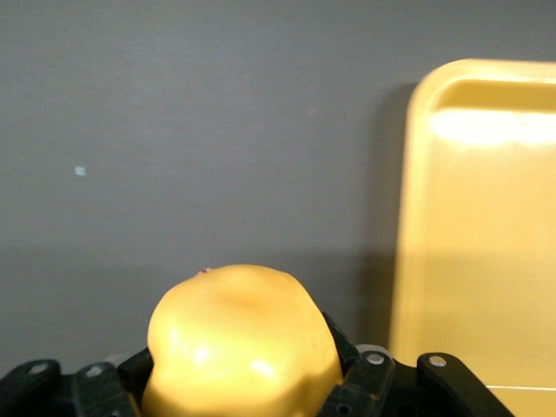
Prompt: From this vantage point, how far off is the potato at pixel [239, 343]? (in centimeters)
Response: Approx. 10.4 centimeters.

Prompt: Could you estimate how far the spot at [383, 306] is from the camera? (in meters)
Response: Approx. 0.268 meters.

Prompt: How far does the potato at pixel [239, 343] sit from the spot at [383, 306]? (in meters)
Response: Approx. 0.193 meters.

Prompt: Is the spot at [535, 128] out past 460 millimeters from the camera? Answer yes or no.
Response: No.

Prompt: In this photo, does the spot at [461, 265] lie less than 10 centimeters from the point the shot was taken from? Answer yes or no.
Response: No.

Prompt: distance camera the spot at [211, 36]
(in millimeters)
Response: Approx. 250 millimeters.

